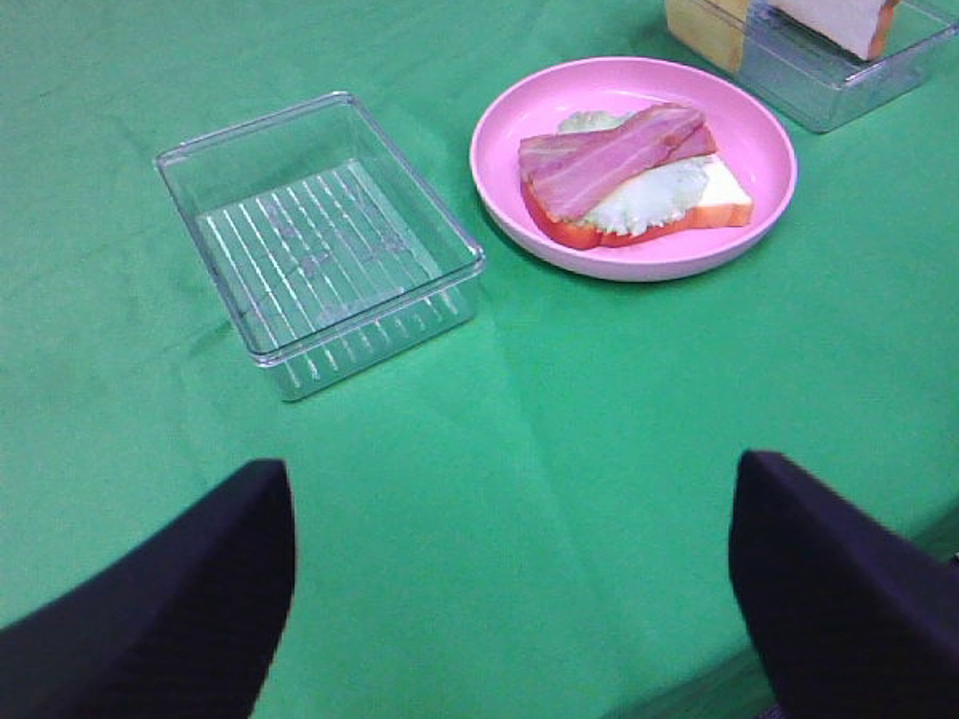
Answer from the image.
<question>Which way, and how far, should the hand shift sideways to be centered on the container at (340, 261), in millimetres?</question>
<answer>Left: 101 mm.</answer>
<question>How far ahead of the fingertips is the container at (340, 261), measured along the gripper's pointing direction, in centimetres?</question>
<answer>~37.4 cm.</answer>
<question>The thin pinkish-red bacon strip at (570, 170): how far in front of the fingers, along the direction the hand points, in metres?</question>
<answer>~0.402 m.</answer>
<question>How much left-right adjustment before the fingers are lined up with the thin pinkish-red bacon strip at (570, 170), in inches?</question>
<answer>Right: 1.8 in.</answer>
